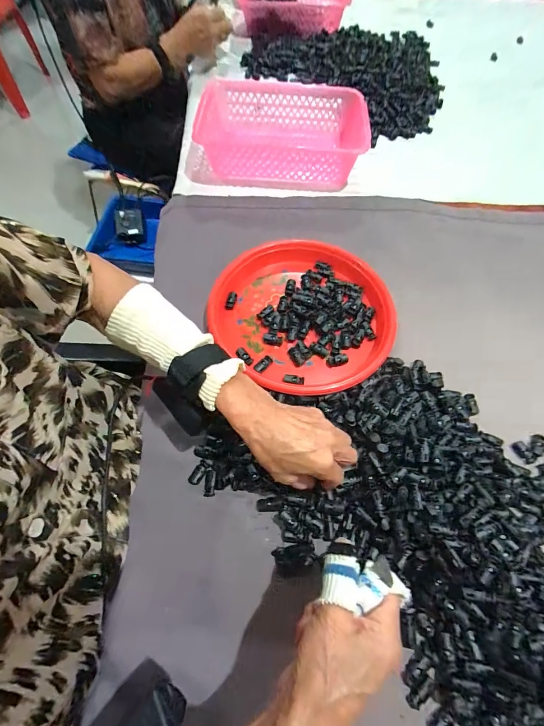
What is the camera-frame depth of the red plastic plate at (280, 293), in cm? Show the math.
Edges: (204, 318), (396, 318)
Actual size across the line of sight: about 27.4 cm
Apparent size = 396 - 204 = 192 px
Focal length: about 330 px
Depth = focal length * actual size / apparent size = 330 * 27.4 / 192 = 47.1 cm
